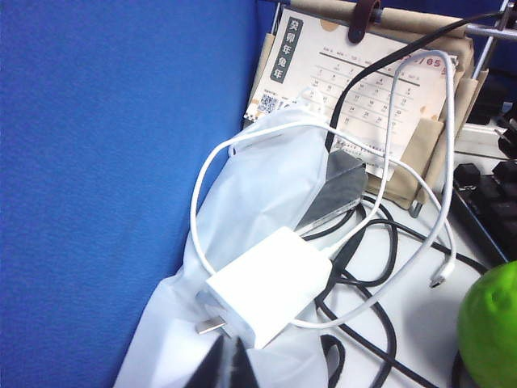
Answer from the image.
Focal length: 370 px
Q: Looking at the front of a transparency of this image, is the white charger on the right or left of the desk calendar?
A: left
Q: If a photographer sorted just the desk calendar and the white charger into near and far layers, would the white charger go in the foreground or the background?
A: the foreground
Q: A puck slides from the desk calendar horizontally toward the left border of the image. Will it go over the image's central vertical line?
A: yes
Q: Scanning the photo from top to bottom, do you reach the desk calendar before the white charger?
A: yes
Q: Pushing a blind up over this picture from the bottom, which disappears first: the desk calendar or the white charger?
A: the white charger
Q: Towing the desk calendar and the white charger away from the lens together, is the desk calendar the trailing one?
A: no
